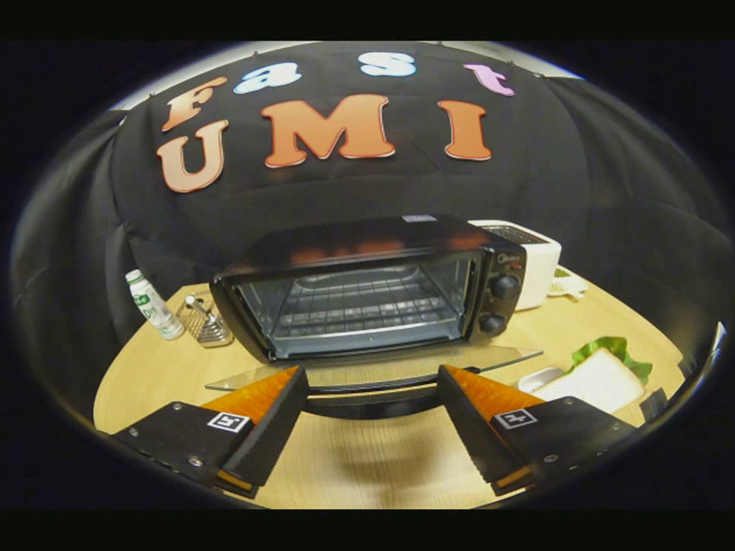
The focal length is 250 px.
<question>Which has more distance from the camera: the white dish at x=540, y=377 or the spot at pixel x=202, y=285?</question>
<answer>the spot at pixel x=202, y=285</answer>
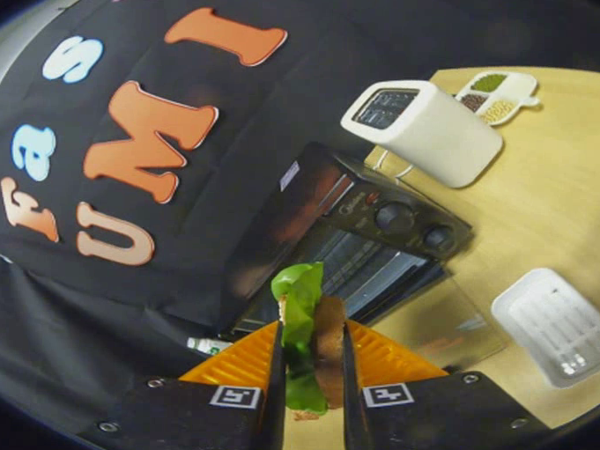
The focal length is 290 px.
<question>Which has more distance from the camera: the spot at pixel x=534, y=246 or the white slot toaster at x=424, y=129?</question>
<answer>the white slot toaster at x=424, y=129</answer>
